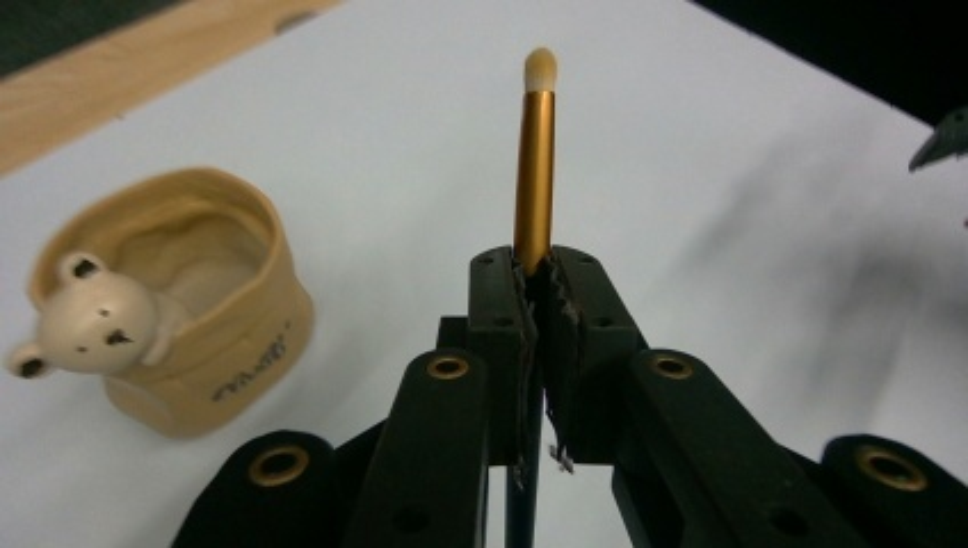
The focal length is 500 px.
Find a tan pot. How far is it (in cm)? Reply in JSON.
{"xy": [188, 332], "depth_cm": 15.0}
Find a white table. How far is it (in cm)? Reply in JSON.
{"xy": [731, 229], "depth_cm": 30.9}
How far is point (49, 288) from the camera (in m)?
0.152
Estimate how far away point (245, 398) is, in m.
0.199
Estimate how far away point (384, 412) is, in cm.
22.2
